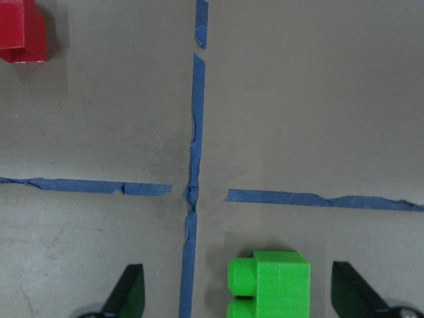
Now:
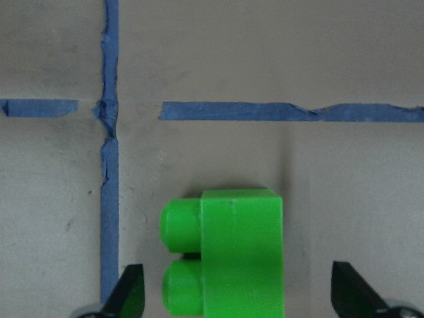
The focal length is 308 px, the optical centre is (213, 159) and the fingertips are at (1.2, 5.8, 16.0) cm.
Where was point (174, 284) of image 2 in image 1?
[236, 317]
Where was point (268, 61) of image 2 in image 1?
[301, 165]
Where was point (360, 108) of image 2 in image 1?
[361, 199]
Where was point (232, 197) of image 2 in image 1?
[278, 262]
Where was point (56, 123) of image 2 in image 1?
[156, 200]
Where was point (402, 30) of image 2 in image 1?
[392, 147]
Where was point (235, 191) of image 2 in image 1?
[276, 253]
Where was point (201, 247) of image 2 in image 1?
[256, 294]
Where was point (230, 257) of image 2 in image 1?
[275, 301]
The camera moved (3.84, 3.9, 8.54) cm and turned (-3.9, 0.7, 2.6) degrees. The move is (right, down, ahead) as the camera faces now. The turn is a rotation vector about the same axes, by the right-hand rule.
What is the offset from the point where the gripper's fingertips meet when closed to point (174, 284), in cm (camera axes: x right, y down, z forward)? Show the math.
Match in image 1: (236, 317)
Lens distortion: small
Corrected for the turn = (236, 317) rotated by (3.9, -0.7, -2.6) degrees = (238, 290)
Shift in x = 238 - 174 = 64 px
Pixels from centre = 238 - 213 = 25 px
Depth = (focal length * move right - pixels from centre * move ahead) / shift = (308 * 3.84 - 25 * 8.54) / 64 = (1182.72 - 213.5) / 64 = 969.22 / 64 = 15.1 cm
Right of the camera = (x - centre x) * depth / focal length = (174 - 213) * 15.1 / 308 = -1.9 cm
Down from the camera = (y - centre y) * depth / focal length = (284 - 159) * 15.1 / 308 = 6.1 cm
From the fingertips = (right, down, depth) - fingertips = (-1.9, 6.1, 15.1) - (1.2, 5.8, 16.0) = (-3.1, 0.3, -0.9) cm
Between the fingers? maybe
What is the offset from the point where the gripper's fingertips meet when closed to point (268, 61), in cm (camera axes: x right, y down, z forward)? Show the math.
Match in image 1: (301, 165)
Lens distortion: small
Corrected for the turn = (301, 165) rotated by (3.9, -0.7, -2.6) degrees = (297, 140)
Shift in y = 140 - 61 = 79 px
Pixels from centre = 140 - 159 = -19 px
Depth = (focal length * move down - pixels from centre * move ahead) / shift = (308 * 3.9 - (-19) * 8.54) / 79 = (1201.2 - (-162.26)) / 79 = 1363.46 / 79 = 17.3 cm
Right of the camera = (x - centre x) * depth / focal length = (268 - 213) * 17.3 / 308 = 3.1 cm
Down from the camera = (y - centre y) * depth / focal length = (61 - 159) * 17.3 / 308 = -5.5 cm
From the fingertips = (right, down, depth) - fingertips = (3.1, -5.5, 17.3) - (1.2, 5.8, 16.0) = (1.9, -11.3, 1.3) cm
Between the fingers? no
